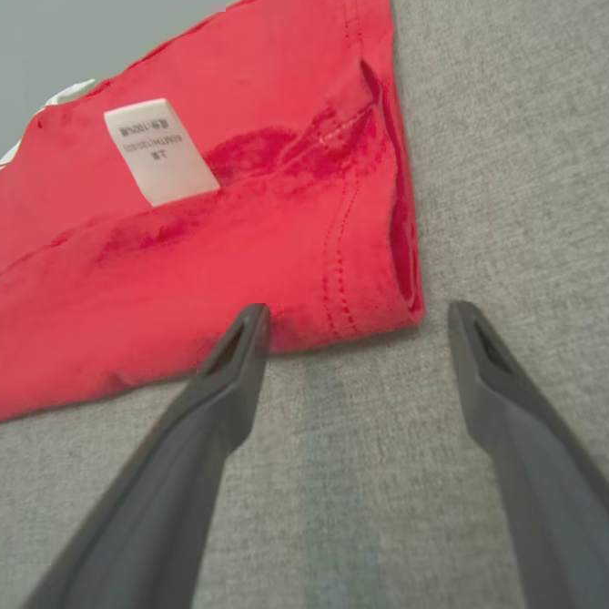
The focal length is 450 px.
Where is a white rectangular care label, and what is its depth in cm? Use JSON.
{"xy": [160, 148], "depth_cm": 13.2}
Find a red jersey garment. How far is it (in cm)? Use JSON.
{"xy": [215, 254], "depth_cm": 13.6}
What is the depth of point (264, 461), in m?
0.107
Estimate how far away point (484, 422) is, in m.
0.079
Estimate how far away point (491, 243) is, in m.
0.103
